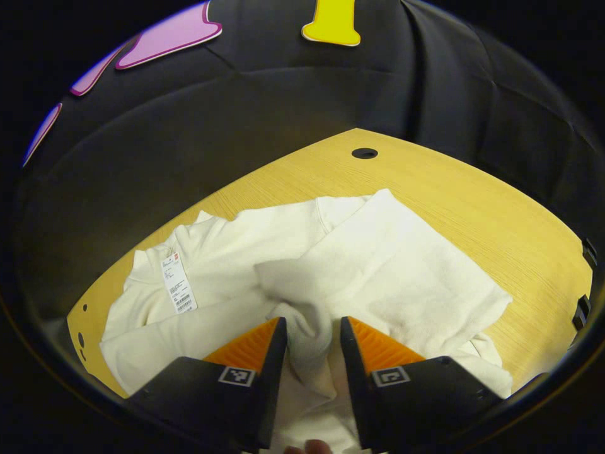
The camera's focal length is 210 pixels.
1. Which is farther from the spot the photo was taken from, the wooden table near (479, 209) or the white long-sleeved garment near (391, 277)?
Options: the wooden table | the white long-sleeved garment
the wooden table
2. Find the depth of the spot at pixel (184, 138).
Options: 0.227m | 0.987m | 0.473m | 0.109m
0.227m
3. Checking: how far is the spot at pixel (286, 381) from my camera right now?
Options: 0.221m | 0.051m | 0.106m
0.106m
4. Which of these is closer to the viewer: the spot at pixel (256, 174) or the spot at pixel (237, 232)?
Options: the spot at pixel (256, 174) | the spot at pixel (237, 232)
the spot at pixel (237, 232)
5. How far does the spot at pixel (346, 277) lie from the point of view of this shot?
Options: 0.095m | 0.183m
0.183m
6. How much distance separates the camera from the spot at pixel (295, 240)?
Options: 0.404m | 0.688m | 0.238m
0.238m
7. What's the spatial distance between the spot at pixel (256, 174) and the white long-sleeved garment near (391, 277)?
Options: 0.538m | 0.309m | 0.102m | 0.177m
0.309m
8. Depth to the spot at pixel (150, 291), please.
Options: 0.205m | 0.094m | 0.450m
0.205m
